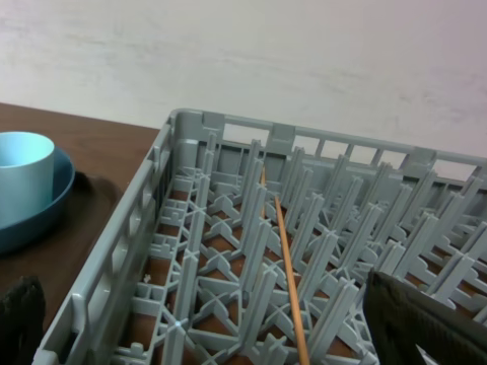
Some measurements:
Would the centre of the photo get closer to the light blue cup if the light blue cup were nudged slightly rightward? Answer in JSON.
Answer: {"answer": "yes"}
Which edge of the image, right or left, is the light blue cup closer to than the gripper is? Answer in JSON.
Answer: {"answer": "left"}
